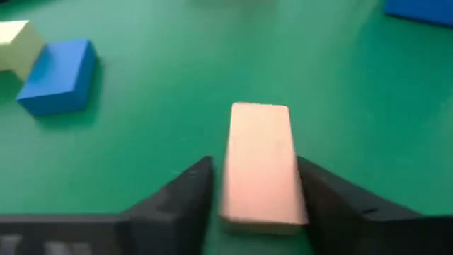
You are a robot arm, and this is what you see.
The tan bar block at (263, 205) width? -> Approx. 2.9 cm
width of the blue block at (55, 89)? -> Approx. 3.7 cm
Pick the farther one: the tan bar block at (263, 205) or the blue block at (55, 89). -> The blue block
